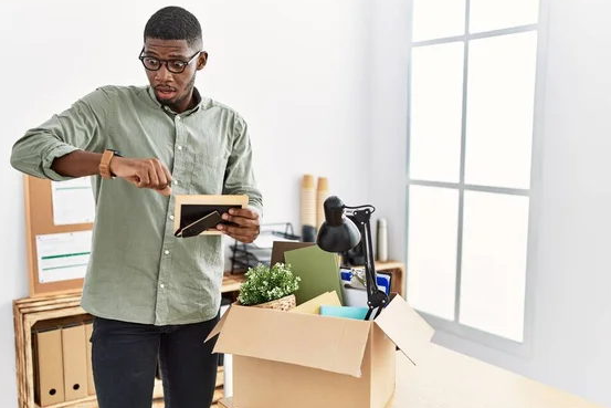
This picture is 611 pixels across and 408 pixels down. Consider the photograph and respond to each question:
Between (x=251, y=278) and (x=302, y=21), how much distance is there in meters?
2.26

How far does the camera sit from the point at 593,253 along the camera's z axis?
2.59 m

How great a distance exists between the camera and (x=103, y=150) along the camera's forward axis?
5.43ft

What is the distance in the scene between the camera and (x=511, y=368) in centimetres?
300

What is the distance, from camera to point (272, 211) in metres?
3.32

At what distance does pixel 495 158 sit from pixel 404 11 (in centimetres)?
105

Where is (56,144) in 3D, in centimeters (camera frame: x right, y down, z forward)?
(-59, -14, 143)

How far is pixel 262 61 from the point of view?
10.5ft

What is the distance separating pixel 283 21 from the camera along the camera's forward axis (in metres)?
3.27

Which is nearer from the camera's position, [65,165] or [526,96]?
[65,165]

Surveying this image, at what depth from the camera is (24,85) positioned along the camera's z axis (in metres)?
2.54

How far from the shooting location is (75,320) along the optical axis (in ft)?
8.49

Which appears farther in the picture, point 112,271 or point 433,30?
point 433,30

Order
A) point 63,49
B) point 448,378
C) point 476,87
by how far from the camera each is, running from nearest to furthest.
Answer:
1. point 448,378
2. point 63,49
3. point 476,87

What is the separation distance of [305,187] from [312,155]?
22 cm

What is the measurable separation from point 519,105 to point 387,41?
998 millimetres

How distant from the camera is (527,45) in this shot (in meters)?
2.86

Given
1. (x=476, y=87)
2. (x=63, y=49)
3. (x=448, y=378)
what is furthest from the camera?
(x=476, y=87)

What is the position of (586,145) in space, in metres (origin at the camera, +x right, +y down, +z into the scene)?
(1.22, -0.25, 2.59)

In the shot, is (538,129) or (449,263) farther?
(449,263)

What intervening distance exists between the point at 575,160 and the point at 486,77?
26.6 inches

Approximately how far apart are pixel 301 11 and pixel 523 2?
46.0 inches

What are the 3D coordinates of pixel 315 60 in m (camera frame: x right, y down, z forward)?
(0.06, -0.82, 3.41)
